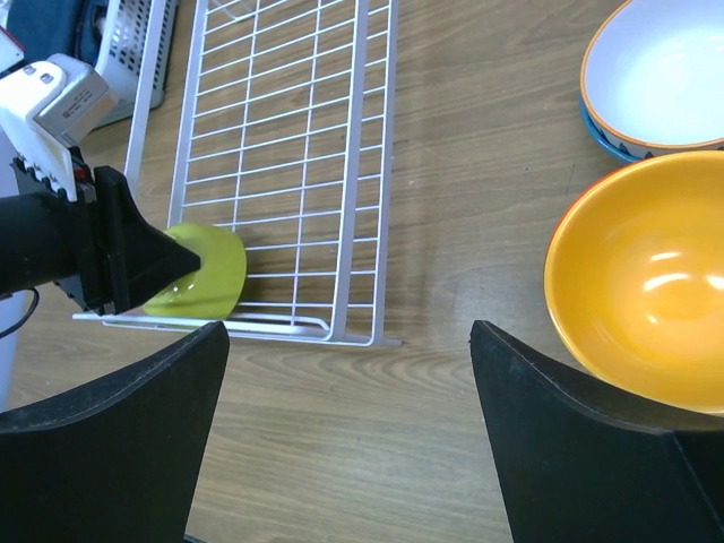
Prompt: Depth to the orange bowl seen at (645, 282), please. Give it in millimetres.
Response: Around 221 mm.

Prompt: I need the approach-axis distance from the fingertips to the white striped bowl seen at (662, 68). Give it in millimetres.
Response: 186 mm in the pointing direction.

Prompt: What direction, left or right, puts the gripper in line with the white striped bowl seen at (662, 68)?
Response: The answer is right.

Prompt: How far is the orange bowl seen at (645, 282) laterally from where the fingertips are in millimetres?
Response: It comes to 147 mm right.

